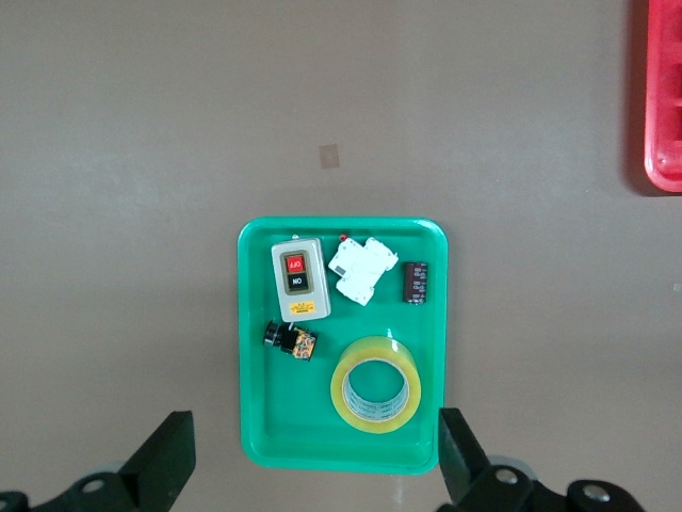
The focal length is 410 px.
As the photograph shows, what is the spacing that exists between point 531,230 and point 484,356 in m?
0.173

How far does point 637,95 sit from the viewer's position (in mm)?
495

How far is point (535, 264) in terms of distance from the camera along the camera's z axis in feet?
1.716

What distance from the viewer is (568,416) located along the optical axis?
21.13 inches

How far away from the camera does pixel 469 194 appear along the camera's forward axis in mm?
522

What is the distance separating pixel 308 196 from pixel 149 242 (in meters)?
0.229

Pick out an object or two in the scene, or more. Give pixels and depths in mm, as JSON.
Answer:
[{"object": "green tray", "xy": [250, 428], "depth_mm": 548}]

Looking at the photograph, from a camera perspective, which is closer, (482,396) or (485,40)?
(485,40)

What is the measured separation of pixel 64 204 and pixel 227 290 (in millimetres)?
259

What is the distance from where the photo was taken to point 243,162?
54.2cm

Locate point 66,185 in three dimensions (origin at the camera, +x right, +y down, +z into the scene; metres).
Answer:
(-0.384, -0.104, 0.566)

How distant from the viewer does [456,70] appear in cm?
51.0

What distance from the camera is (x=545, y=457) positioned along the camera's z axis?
544 millimetres

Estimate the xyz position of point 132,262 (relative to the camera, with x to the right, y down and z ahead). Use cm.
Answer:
(-29.3, 0.3, 56.8)

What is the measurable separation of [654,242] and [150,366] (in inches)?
26.95

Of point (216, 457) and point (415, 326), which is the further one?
point (216, 457)

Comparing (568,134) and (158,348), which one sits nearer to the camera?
(568,134)

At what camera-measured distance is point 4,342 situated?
1.952ft
